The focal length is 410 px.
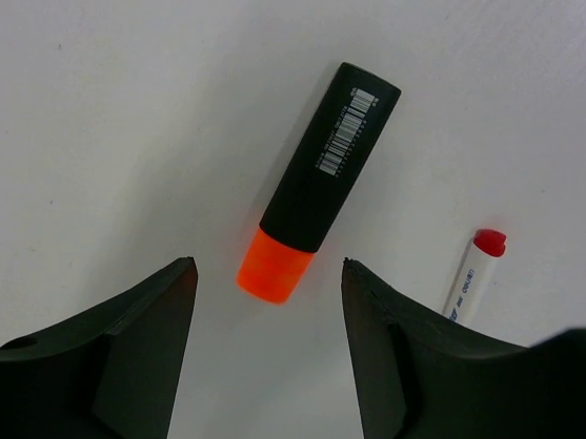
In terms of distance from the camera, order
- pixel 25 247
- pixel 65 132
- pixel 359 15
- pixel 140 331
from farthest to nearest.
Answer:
pixel 25 247 → pixel 65 132 → pixel 359 15 → pixel 140 331

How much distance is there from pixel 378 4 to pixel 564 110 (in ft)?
0.254

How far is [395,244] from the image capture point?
0.182 meters

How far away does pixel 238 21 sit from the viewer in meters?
0.147

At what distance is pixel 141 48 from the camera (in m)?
0.155

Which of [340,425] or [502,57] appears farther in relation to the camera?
[340,425]

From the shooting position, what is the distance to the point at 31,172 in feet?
0.606

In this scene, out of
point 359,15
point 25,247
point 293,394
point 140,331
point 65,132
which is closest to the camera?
point 140,331

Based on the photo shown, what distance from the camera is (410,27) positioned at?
142 mm

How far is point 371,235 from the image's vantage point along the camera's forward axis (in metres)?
0.181

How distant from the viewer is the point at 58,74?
6.40 inches

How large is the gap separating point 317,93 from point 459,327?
102 mm

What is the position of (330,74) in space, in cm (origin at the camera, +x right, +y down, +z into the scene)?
(1.4, -5.4, 15.2)

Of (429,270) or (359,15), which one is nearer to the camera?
(359,15)

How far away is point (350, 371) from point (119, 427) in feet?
0.519

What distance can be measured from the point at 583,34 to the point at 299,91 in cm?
9.7

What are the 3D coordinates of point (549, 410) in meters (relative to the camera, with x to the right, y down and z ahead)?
(0.025, 0.018, 0.040)

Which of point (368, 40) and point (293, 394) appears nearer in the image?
point (368, 40)

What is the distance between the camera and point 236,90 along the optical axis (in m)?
0.158

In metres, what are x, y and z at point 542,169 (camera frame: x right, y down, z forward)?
(0.096, -0.019, 0.160)

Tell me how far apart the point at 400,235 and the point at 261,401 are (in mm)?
132

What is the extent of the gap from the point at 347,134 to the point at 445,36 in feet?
0.154

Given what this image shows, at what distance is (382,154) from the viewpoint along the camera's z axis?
6.45 inches
